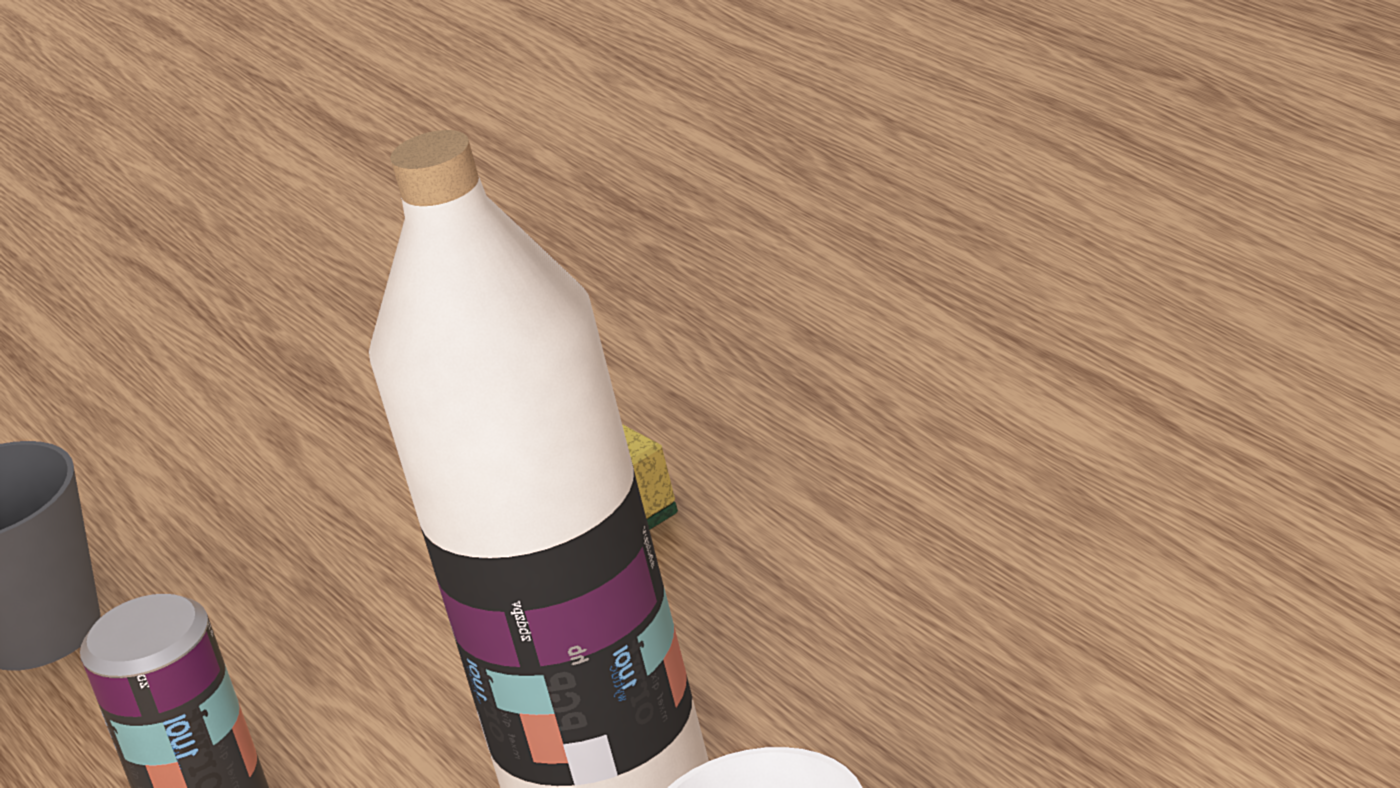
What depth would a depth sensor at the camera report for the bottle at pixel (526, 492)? 1.14 m
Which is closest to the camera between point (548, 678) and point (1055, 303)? point (548, 678)
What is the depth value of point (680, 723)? 1.23 m
